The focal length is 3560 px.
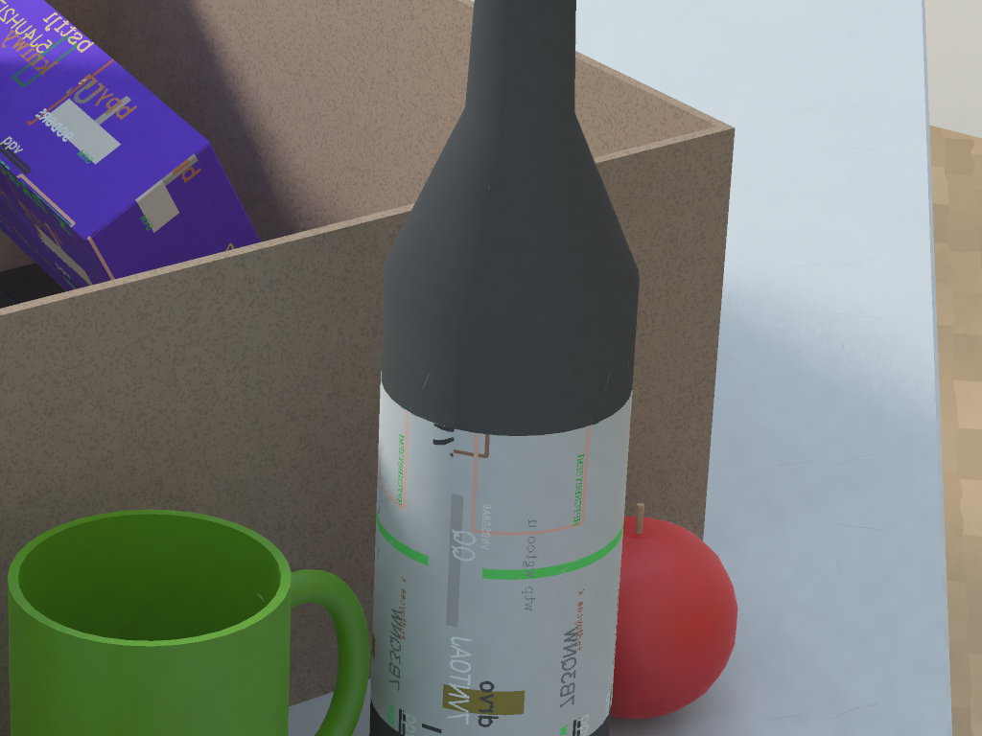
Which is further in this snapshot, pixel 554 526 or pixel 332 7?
pixel 332 7

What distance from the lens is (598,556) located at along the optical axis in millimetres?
1073

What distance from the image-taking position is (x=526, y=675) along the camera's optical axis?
1076 millimetres

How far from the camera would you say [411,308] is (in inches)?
40.83

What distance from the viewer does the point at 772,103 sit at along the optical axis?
1710 mm

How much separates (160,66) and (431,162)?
0.192 metres

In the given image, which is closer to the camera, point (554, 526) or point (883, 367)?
point (554, 526)

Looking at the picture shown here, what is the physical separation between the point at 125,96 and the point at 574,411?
0.359 m

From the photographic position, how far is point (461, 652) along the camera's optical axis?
3.519ft

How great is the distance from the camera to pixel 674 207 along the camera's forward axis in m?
1.211

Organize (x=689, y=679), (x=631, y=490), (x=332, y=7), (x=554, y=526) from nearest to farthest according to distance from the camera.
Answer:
1. (x=554, y=526)
2. (x=689, y=679)
3. (x=631, y=490)
4. (x=332, y=7)

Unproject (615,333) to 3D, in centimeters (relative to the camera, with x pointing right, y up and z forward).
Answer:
(3.6, 1.0, 104.3)

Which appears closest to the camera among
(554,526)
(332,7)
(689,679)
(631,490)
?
(554,526)

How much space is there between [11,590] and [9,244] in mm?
509

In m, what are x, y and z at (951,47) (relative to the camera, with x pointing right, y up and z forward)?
(0.505, 0.352, 3.903)

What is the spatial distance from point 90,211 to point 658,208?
22.8cm

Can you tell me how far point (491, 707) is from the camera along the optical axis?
107.9 centimetres

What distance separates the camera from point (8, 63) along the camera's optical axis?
137.0 cm

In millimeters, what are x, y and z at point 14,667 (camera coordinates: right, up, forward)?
(-138, -87, 1028)

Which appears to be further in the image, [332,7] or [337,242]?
[332,7]

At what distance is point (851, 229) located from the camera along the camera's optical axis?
1.574 metres

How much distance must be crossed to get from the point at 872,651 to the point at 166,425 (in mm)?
279

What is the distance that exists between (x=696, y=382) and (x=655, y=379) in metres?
0.020
